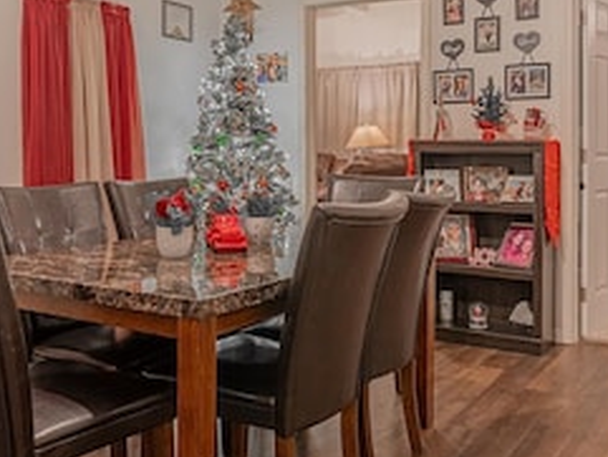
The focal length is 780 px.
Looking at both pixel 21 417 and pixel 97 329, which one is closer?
pixel 21 417

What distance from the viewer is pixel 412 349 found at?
9.36 feet

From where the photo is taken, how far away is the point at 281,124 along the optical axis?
5446 millimetres

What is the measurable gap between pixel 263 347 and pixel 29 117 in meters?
2.20

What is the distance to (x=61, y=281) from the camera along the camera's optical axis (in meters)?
2.06

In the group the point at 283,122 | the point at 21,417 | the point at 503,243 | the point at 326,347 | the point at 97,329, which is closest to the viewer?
the point at 21,417

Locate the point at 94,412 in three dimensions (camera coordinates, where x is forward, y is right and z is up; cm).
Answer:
(193, -51, -44)

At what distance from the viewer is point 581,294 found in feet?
15.3

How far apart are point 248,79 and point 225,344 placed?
2233 mm

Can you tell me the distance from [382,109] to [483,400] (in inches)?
227

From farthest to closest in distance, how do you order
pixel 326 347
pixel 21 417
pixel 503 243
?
pixel 503 243 > pixel 326 347 > pixel 21 417

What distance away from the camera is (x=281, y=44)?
17.7ft

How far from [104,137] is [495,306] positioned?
98.3 inches

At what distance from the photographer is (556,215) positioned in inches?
177

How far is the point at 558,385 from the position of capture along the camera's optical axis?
380 centimetres

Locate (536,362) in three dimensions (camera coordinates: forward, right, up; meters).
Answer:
(4.20, 1.20, -0.68)

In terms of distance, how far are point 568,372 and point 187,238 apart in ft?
7.63

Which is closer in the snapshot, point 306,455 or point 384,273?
point 384,273

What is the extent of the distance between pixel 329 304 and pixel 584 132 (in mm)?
3036

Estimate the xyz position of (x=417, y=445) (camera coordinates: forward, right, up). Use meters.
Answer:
(2.92, 0.41, -0.77)

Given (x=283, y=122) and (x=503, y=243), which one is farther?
(x=283, y=122)

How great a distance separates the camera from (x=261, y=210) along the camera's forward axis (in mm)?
2984

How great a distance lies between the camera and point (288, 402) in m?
2.05
